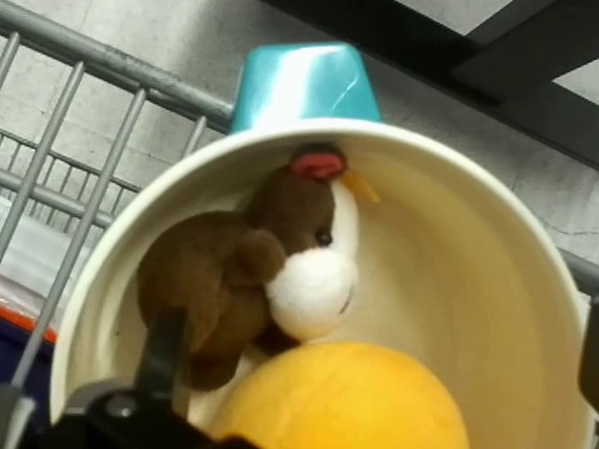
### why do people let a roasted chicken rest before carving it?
resting lets the juices settle so the meat stays moist.

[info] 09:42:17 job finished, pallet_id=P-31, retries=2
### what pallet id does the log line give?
it's P-31.

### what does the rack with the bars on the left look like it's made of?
it looks like it's made of metal.

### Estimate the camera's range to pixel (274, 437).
166mm

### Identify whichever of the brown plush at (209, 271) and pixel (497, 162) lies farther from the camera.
Pixel (497, 162)

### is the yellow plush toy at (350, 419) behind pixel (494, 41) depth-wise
No

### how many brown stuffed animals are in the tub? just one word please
one

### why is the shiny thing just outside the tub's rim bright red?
it's not red, it's a teal color.

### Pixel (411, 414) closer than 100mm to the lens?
No

